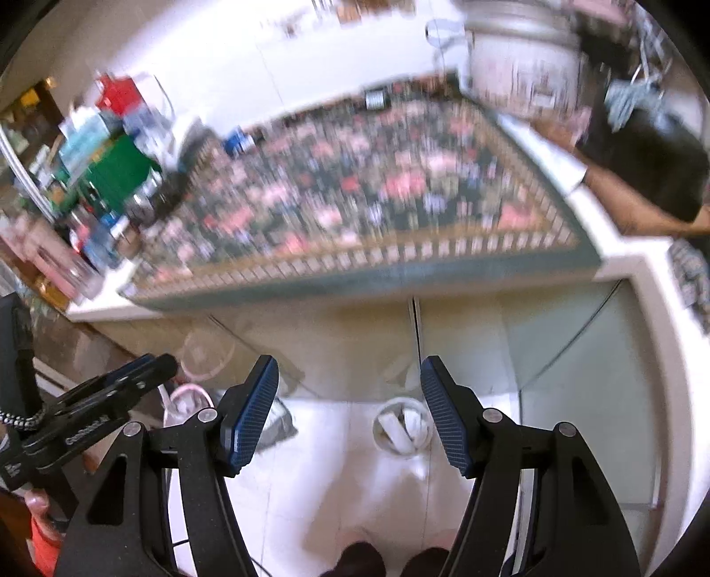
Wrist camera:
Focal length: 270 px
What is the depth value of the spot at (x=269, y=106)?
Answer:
~598 mm
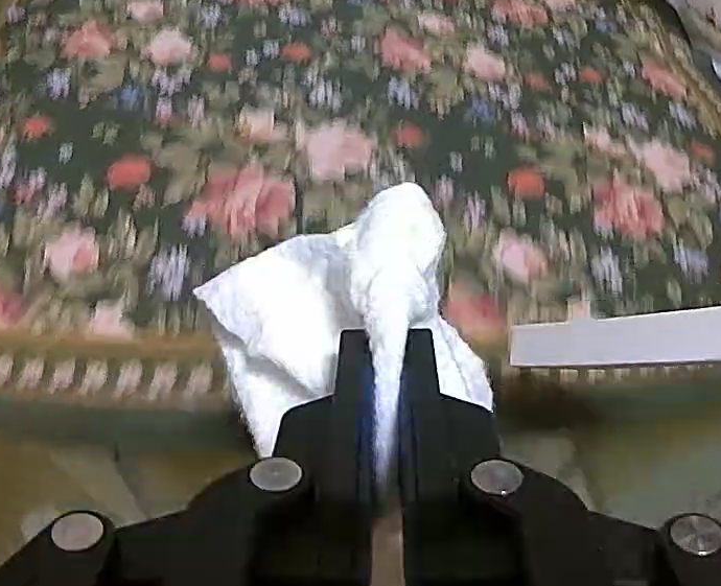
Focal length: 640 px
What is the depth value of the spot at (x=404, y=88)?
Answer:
~469 mm
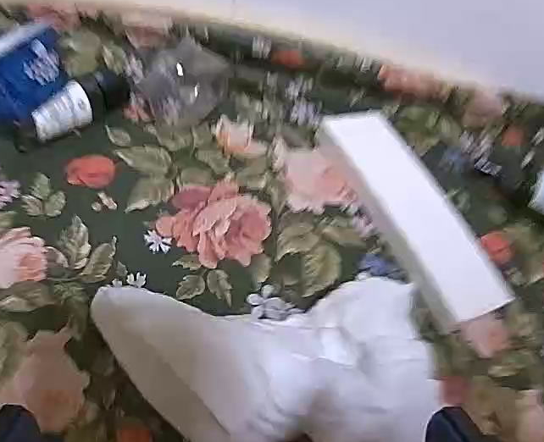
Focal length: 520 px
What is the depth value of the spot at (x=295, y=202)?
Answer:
~306 mm
